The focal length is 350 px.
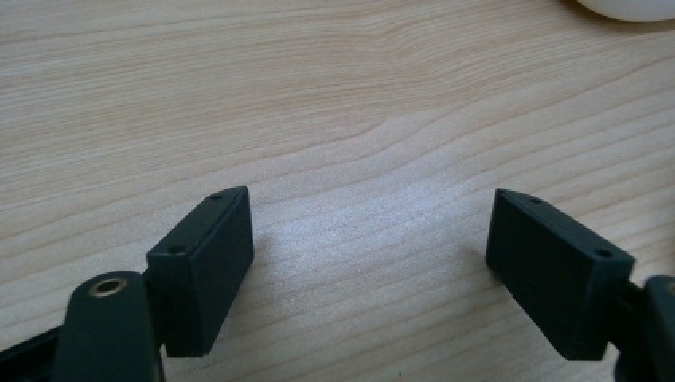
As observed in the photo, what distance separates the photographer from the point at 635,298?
2.38 inches

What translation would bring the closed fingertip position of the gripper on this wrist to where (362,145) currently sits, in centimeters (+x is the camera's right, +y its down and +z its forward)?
(-0.1, -2.4, 1.1)

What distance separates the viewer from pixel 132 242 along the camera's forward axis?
106 millimetres

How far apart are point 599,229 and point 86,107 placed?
18.8 cm

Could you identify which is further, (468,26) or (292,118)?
(468,26)

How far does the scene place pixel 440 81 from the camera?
0.461ft

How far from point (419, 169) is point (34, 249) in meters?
0.125

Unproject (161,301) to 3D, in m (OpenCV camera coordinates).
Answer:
(-0.032, 0.020, 0.063)

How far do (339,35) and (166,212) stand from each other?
0.104m

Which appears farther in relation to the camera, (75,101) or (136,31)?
(136,31)

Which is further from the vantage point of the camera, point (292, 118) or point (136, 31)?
point (136, 31)

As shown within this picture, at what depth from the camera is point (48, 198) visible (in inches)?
4.47

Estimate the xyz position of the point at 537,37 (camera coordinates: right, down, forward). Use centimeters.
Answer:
(9.0, -6.9, 15.4)

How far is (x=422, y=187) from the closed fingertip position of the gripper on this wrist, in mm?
21

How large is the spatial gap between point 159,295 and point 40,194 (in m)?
0.086

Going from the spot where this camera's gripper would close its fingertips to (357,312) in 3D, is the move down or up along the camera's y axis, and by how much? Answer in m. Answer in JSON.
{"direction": "down", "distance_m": 0.027}

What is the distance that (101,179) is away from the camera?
0.117 metres

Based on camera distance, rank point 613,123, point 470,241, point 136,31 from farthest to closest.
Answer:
point 136,31 → point 613,123 → point 470,241

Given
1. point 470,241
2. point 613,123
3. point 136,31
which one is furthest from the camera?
point 136,31

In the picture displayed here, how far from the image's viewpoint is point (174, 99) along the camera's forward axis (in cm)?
13.5

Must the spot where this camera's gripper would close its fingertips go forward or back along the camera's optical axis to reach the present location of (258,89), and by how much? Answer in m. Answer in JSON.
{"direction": "forward", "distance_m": 0.024}

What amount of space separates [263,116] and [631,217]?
13.1cm

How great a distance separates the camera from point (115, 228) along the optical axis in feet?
0.356

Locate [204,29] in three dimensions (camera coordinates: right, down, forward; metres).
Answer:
(-0.060, -0.073, 0.155)

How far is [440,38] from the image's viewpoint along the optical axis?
0.153 metres

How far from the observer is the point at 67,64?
14.4cm

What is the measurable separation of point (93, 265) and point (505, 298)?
12.2 centimetres
